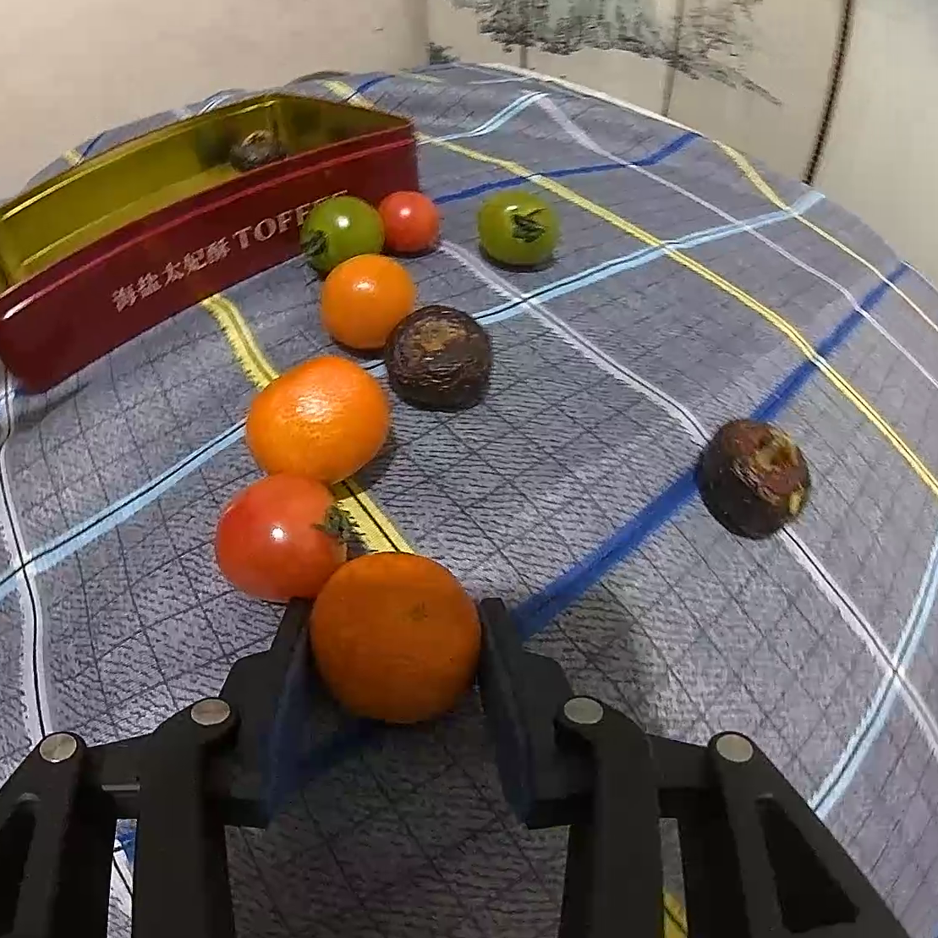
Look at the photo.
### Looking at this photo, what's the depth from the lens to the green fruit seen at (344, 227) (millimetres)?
The green fruit seen at (344, 227) sits about 197 millimetres away.

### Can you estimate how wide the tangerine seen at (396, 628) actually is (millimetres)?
34 millimetres or so.

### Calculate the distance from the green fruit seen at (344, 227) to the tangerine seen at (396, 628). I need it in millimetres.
roughly 168 millimetres

